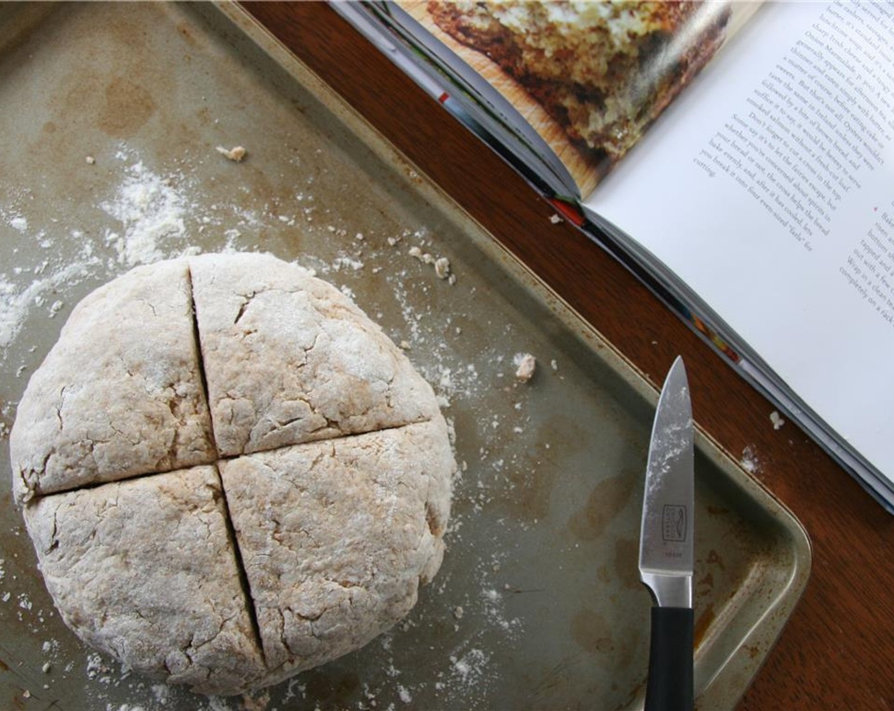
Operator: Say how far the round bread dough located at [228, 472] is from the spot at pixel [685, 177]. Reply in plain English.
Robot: The round bread dough located at [228, 472] and the spot at pixel [685, 177] sit about 26.4 centimeters from each other.
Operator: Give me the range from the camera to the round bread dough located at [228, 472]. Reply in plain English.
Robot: From the lens, the round bread dough located at [228, 472] is about 44.1 centimeters away.
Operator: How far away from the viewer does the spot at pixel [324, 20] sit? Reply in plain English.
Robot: The spot at pixel [324, 20] has a depth from the camera of 56.0 centimeters.
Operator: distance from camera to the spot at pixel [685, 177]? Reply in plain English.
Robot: The image puts the spot at pixel [685, 177] at a depth of 53.8 centimeters.
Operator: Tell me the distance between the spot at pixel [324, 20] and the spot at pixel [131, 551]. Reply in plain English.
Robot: The Euclidean distance from the spot at pixel [324, 20] to the spot at pixel [131, 551] measures 28.7 centimeters.
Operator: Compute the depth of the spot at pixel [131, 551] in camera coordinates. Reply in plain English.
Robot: Along the camera's viewing axis, the spot at pixel [131, 551] is 43.2 centimeters out.
